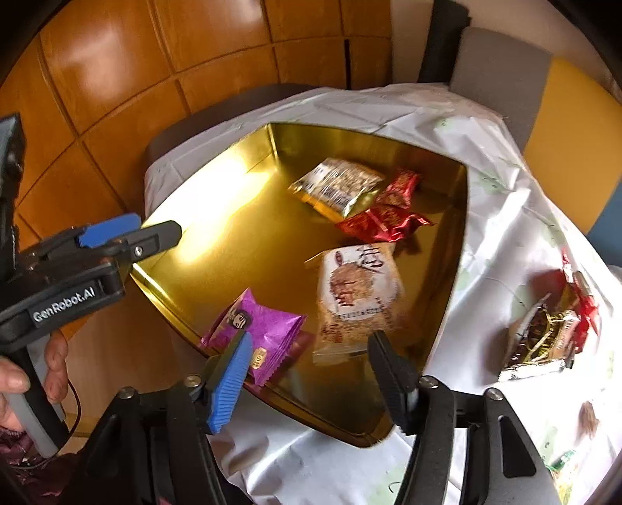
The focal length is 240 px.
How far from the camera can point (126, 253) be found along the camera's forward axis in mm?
100

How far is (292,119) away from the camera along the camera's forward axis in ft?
1.354

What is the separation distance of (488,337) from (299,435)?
0.552ft

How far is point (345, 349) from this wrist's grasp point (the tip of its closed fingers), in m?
0.032

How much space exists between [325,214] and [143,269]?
0.695 feet

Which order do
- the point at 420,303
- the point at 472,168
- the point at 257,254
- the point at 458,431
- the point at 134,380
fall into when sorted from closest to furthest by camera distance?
the point at 458,431
the point at 420,303
the point at 257,254
the point at 472,168
the point at 134,380

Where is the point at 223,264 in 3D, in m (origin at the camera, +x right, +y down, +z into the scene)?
(-0.084, -0.007, 0.227)

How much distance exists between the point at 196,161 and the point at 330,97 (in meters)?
0.353

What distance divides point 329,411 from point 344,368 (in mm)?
33

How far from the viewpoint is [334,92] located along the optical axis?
496 millimetres

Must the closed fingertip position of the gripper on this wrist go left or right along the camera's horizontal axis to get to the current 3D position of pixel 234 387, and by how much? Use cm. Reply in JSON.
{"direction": "left", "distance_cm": 3.1}

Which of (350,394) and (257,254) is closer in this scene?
(350,394)

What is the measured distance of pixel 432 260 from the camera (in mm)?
197

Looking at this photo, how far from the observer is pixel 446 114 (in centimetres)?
34.3

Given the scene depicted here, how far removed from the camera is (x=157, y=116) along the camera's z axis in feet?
1.842

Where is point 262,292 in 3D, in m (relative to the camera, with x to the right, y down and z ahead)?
(-0.041, 0.018, 0.205)

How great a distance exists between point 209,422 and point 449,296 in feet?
0.448

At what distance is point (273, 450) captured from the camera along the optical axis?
135 millimetres

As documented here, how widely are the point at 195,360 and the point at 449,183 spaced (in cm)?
31.6

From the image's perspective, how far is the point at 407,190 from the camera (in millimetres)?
222

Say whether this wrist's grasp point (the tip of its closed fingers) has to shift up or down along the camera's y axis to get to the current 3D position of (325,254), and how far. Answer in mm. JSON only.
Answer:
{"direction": "up", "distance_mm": 49}

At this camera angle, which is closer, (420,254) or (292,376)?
(292,376)

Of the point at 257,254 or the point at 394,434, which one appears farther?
the point at 257,254

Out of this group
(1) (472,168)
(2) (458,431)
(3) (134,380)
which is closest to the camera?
(2) (458,431)

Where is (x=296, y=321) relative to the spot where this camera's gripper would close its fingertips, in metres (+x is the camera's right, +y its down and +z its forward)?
(-0.010, -0.003, 0.029)

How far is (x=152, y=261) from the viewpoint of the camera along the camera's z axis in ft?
0.769

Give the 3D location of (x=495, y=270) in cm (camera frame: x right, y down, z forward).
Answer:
(18.7, -0.1, 18.6)
